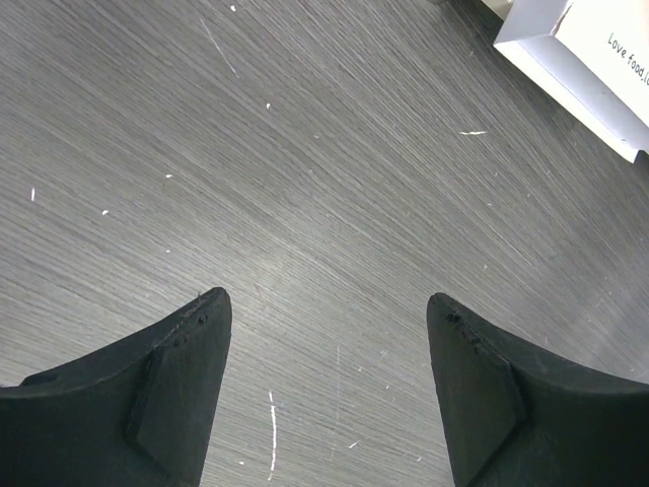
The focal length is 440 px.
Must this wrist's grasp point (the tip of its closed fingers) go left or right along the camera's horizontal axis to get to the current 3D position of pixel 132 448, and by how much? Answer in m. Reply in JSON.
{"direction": "left", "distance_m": 0.035}

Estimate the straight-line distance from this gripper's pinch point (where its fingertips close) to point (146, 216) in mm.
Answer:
157

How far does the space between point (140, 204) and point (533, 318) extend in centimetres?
35.6

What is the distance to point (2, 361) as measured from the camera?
0.25 metres

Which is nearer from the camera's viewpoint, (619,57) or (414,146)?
(619,57)

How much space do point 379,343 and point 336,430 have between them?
0.08 metres

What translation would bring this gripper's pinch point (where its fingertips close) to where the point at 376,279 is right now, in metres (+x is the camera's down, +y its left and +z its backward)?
(0.009, -0.039, -0.183)

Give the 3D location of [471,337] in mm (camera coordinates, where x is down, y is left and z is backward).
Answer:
(21, -34, -99)

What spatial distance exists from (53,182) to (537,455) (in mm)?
257

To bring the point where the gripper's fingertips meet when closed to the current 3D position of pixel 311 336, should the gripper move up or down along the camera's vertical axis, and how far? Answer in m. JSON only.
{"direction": "down", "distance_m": 0.050}

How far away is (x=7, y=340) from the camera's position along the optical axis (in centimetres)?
25.0

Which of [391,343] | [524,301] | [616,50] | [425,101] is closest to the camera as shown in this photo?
[616,50]

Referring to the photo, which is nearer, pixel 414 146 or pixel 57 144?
pixel 57 144

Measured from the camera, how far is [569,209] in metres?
0.39

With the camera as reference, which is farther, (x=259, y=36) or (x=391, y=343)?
(x=391, y=343)

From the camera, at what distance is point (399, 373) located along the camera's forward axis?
0.36 m

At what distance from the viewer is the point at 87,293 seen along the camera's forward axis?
0.850 feet

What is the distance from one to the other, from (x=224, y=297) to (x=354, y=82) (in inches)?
7.75

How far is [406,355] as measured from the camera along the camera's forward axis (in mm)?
363

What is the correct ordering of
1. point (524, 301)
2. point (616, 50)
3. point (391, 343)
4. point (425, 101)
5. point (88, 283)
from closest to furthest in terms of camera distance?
point (616, 50) < point (88, 283) < point (425, 101) < point (391, 343) < point (524, 301)

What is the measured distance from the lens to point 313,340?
1.067 feet

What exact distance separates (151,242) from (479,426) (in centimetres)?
22.3

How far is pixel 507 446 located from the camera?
7.8 centimetres

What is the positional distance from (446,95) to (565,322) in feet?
0.88

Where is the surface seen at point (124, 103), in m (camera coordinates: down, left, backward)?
(-0.076, 0.109, -0.241)

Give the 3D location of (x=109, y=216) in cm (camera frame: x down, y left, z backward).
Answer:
(-1.5, 12.3, -25.3)

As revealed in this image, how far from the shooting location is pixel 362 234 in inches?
12.52
